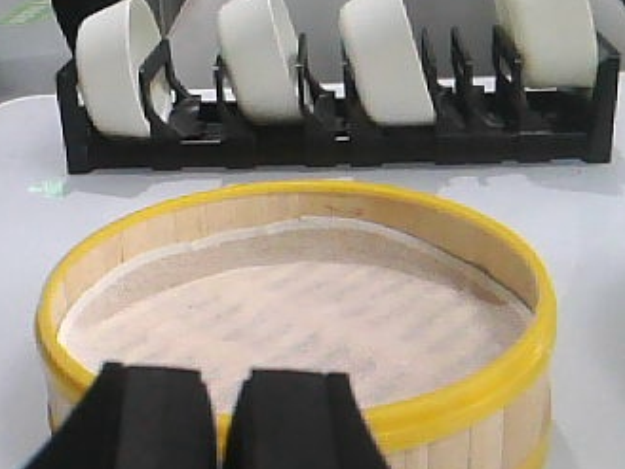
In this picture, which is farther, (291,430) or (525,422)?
(525,422)

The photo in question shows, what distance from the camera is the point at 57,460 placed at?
0.293 feet

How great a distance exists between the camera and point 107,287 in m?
0.463

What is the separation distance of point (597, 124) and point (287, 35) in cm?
24.7

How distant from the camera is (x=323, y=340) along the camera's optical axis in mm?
434

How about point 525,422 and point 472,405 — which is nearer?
point 472,405

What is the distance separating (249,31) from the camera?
68.7 cm

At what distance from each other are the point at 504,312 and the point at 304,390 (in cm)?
34.1

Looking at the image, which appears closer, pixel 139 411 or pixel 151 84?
pixel 139 411

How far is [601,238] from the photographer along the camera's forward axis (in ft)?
1.932

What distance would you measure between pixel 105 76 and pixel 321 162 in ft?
0.572

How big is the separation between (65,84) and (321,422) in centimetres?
63.4

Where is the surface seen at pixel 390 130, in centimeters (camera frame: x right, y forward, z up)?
(5.8, 70.2, 7.8)

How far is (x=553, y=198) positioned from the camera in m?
0.644

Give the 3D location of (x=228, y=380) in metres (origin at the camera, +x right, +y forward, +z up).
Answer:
(-0.037, 0.407, -0.064)

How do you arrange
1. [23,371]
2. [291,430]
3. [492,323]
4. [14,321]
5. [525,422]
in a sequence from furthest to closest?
[14,321] > [23,371] > [492,323] > [525,422] > [291,430]

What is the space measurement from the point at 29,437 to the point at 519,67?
1.473 feet

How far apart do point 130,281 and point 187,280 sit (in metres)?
0.031

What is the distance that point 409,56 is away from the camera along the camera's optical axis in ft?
2.180

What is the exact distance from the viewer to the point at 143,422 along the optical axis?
99 mm

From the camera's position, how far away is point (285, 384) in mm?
111

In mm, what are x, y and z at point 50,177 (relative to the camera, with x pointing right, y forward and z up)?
(-204, 710, 44)

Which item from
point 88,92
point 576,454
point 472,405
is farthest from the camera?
point 88,92
